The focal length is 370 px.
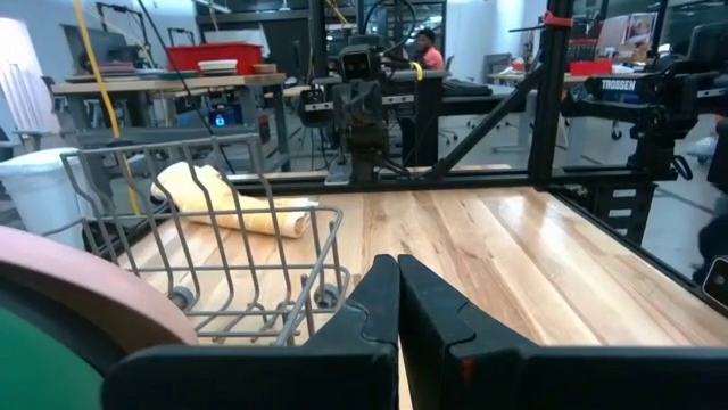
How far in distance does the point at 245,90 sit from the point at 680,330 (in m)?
2.555

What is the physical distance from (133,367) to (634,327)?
17.42 inches

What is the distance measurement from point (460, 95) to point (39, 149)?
3443 mm

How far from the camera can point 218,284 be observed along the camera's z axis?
18.86 inches

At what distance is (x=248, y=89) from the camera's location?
8.061 ft

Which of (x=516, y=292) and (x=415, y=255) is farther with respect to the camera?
(x=415, y=255)

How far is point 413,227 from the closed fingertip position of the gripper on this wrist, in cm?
51.0

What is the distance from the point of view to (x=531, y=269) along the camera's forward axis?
18.55 inches

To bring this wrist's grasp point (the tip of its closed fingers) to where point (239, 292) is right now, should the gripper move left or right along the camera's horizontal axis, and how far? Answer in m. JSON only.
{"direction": "left", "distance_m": 0.170}

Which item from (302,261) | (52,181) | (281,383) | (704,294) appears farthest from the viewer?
(52,181)

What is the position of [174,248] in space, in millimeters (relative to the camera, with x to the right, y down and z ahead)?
(-305, 63, 582)

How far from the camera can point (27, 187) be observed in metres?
2.261

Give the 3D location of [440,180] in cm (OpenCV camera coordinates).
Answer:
(16.2, -6.3, 81.1)

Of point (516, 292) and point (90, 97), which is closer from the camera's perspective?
point (516, 292)

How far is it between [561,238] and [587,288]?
5.38 inches

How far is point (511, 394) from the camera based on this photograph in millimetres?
43

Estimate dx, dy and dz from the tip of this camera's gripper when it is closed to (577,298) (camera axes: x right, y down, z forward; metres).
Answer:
(0.223, 0.080, 0.297)

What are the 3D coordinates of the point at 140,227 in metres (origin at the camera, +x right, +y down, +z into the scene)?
(-0.388, 0.031, 0.628)

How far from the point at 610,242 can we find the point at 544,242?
93 mm

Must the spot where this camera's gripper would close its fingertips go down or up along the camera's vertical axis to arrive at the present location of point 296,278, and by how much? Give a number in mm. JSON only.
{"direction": "down", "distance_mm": 71}

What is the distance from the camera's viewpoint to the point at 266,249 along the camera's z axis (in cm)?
56.5

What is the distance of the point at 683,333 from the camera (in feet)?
1.144

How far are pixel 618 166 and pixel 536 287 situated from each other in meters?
0.577

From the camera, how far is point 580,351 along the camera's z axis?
36 millimetres

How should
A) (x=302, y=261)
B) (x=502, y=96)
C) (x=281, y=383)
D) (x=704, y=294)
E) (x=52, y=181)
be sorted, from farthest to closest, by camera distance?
1. (x=52, y=181)
2. (x=502, y=96)
3. (x=302, y=261)
4. (x=704, y=294)
5. (x=281, y=383)

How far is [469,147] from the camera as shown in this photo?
778mm

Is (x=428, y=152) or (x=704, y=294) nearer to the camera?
(x=704, y=294)
